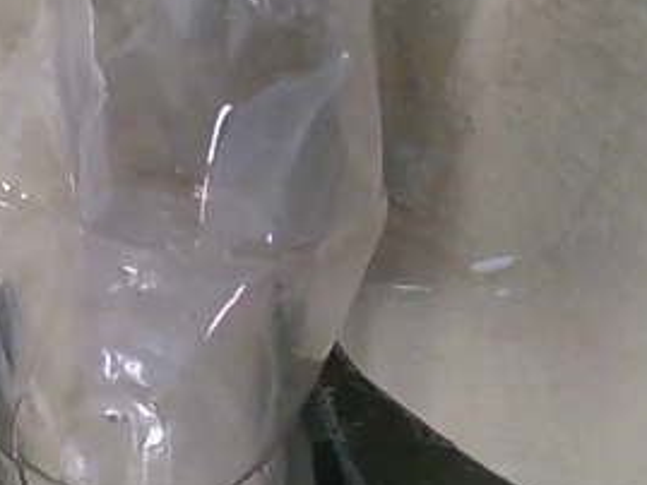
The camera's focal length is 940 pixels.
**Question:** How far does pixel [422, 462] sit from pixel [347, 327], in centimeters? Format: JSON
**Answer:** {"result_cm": 7.4}

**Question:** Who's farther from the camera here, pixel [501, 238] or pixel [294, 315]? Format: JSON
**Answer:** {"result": "pixel [501, 238]"}

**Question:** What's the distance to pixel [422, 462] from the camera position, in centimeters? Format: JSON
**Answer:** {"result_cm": 8.7}

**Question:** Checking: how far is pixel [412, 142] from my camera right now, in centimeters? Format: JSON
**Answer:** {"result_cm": 14.1}

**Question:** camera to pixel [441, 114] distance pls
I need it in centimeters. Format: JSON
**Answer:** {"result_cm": 13.8}

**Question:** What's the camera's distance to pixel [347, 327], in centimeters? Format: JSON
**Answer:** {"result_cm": 16.1}

